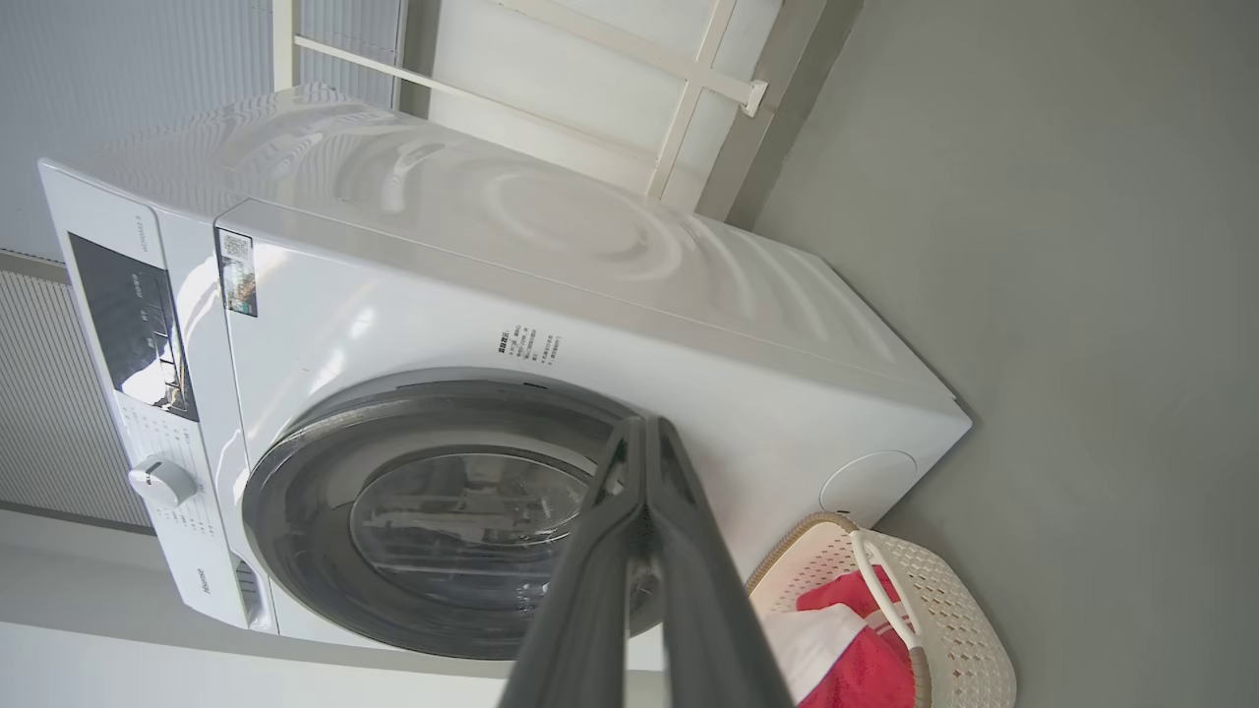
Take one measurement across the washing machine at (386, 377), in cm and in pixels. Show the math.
Actual size: about 90.5 cm
Opposite edges: (127, 454), (808, 253)
Apparent size = sqrt((808 - 127)^2 + (454 - 253)^2) = 710 px
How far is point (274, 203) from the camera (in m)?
0.373
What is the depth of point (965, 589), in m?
0.440
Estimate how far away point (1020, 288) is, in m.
0.497
